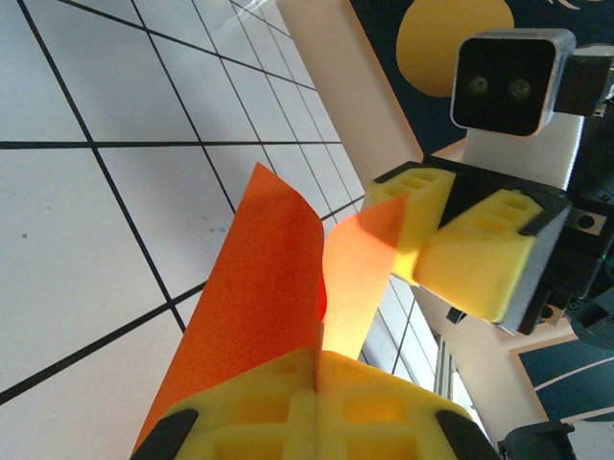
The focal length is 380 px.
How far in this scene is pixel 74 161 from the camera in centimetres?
19.8

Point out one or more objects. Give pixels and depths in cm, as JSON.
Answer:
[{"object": "gridded counter", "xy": [78, 241], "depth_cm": 18.3}, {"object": "orange paper", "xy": [260, 288], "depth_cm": 11.1}]

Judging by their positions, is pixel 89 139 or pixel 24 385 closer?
pixel 24 385

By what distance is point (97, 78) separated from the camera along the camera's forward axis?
23.5 centimetres

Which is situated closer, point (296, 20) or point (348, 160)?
point (348, 160)

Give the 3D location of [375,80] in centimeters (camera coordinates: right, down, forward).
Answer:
(12.4, -26.8, 66.9)

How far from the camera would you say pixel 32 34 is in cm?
20.7

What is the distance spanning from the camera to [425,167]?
0.187 meters

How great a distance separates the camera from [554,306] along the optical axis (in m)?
0.181

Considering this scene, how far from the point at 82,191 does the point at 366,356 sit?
0.317 metres

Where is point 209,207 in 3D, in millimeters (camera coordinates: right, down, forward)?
(-71, -18, 280)

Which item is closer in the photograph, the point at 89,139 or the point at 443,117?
the point at 89,139

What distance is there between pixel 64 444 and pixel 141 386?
0.128 feet

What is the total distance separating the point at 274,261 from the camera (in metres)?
0.114

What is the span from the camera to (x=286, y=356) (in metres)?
0.085

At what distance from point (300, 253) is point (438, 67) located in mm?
635

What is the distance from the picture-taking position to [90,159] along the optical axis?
0.207 m

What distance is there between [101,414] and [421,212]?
0.531 ft
